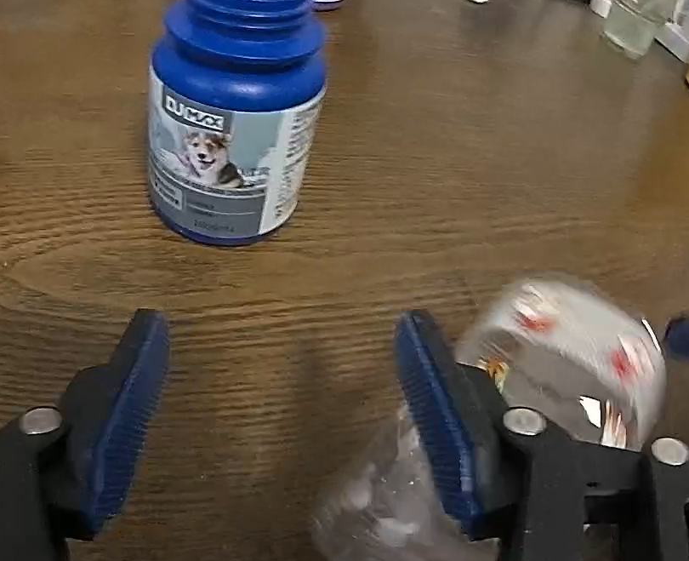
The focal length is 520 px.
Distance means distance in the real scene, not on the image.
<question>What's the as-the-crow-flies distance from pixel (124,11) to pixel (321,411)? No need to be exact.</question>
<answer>About 0.31 meters.</answer>
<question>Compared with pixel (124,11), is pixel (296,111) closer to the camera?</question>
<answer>Yep.</answer>
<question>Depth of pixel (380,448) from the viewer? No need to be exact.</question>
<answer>About 0.17 meters.</answer>
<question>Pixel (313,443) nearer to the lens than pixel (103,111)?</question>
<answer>Yep.</answer>
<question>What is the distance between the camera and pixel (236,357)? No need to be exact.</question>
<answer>About 0.18 meters.</answer>
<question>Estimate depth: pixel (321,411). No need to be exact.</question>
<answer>About 0.17 meters.</answer>
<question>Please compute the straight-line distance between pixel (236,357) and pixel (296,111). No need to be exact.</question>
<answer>About 0.08 meters.</answer>
